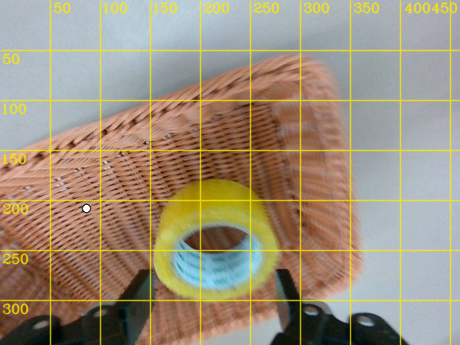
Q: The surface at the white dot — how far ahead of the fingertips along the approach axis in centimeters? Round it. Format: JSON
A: {"estimate_cm": 10}
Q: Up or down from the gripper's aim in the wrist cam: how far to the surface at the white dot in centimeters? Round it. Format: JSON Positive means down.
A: {"down_cm": -2}
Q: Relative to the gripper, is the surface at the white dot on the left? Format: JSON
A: {"estimate": true}
